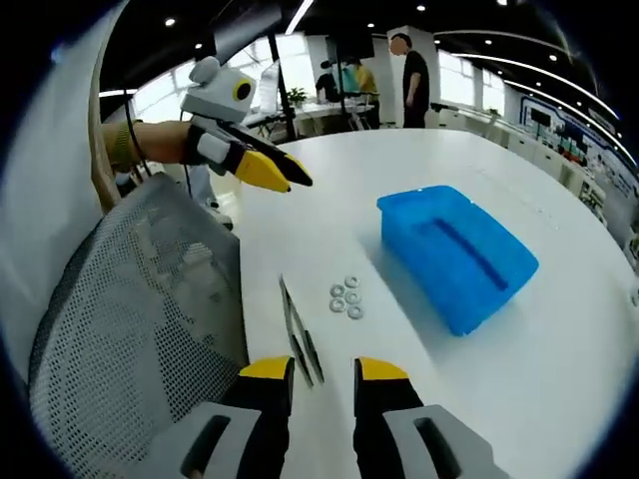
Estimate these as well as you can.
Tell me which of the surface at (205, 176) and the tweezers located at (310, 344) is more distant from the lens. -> The surface at (205, 176).
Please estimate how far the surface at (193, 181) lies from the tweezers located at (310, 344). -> 105.2 cm.
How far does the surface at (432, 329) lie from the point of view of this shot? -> 16.3 cm.
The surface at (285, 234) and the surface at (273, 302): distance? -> 11.1 cm.
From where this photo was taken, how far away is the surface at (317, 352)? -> 16.5 cm.
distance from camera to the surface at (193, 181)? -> 86.9 cm.
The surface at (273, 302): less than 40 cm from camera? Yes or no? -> Yes.
